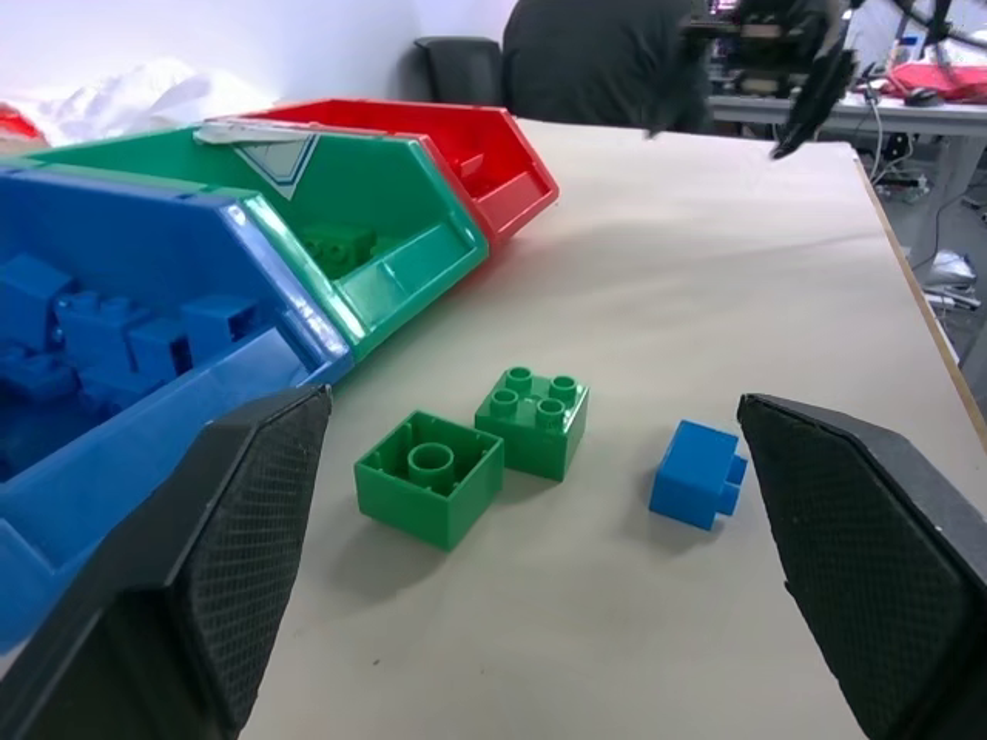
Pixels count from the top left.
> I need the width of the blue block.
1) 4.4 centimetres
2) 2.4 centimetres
2
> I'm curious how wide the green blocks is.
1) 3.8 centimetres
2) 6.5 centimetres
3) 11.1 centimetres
1
